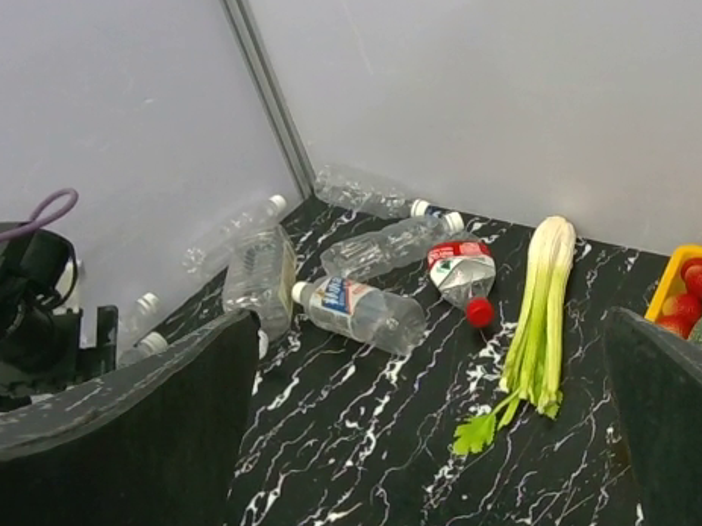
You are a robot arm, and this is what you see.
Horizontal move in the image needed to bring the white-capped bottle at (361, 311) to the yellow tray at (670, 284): right.
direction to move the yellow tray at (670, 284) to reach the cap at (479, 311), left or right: left
